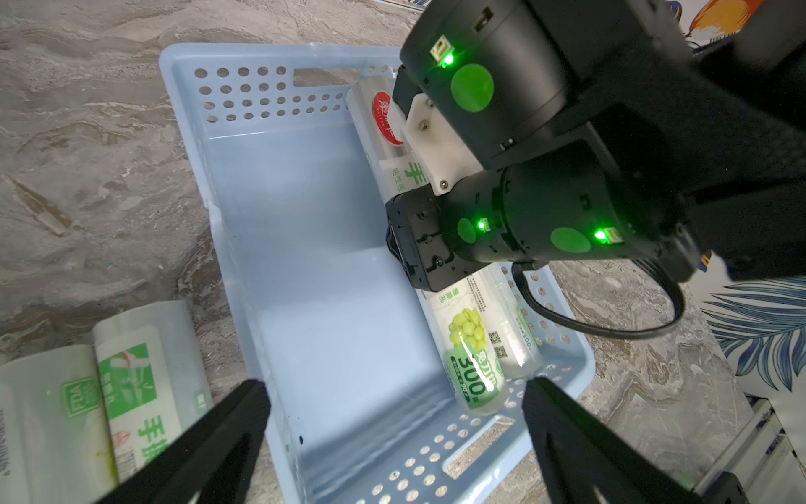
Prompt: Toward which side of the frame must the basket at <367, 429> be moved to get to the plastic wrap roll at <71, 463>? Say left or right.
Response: left

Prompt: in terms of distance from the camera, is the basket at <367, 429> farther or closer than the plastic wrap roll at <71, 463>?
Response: farther

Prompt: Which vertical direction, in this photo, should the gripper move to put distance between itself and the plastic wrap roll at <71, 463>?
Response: up

